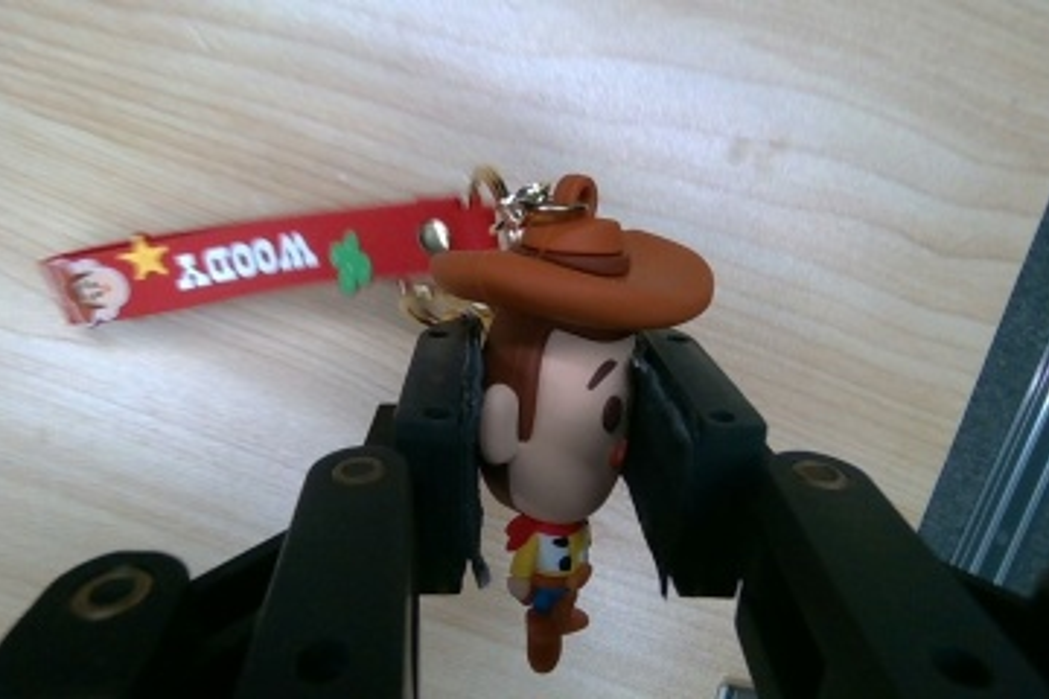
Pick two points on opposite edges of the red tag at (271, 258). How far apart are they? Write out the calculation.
True size ~ 1.6 cm
Edge pixels: (267, 221), (275, 288)
Apparent size = sqrt((275 - 267)**2 + (288 - 221)**2) = 67 px
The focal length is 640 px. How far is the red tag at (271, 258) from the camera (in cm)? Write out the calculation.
Distance = focal length * true size / apparent size = 640 * 1.6 / 67 = 15.3 cm
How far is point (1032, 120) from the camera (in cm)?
17.5
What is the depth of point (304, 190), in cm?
16.3
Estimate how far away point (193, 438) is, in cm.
16.5
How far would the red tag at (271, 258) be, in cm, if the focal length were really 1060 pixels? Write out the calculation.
Distance = focal length * true size / apparent size = 1060 * 1.6 / 67 = 25.3 cm
